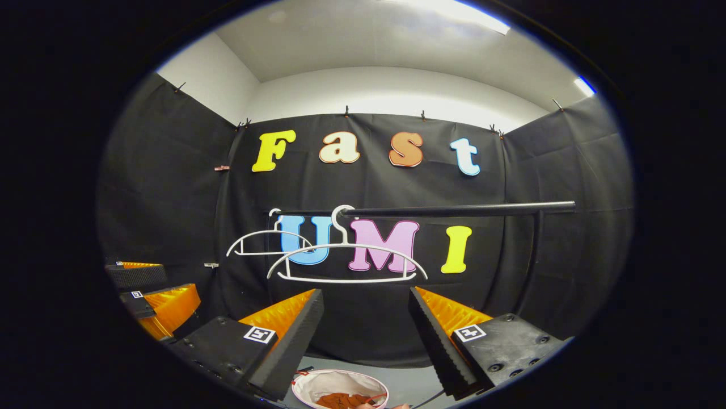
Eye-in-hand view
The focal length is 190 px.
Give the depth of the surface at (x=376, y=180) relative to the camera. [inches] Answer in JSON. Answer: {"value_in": 38.2}
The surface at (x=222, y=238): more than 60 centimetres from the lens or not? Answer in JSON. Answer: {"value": true}
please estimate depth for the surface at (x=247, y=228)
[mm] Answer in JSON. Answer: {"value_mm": 875}
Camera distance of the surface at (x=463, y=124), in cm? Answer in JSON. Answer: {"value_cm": 107.2}
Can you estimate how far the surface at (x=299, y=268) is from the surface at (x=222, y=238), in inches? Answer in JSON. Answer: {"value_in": 20.8}
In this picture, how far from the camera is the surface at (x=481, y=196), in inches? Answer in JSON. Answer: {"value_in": 36.9}
